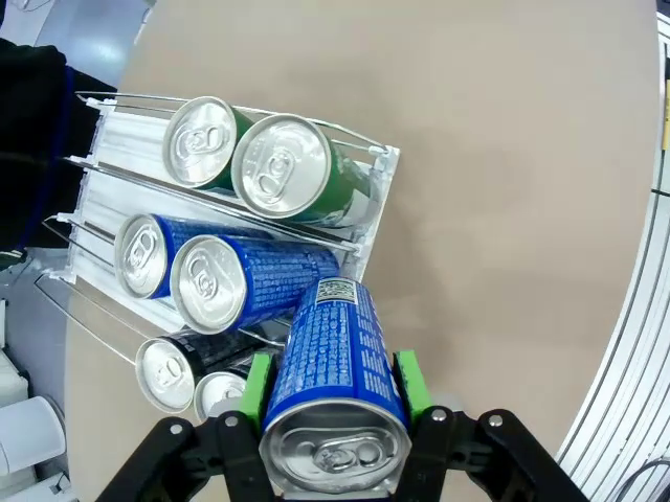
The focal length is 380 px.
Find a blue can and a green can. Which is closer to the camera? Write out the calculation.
Blue can: at (336, 423), depth ≈ 10.3 cm
Green can: at (203, 133), depth ≈ 19.5 cm
Comparison: 10.3 < 19.5
Closer to the camera: blue can
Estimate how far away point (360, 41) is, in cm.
31.1
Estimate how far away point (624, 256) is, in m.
0.254
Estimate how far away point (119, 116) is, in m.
0.386
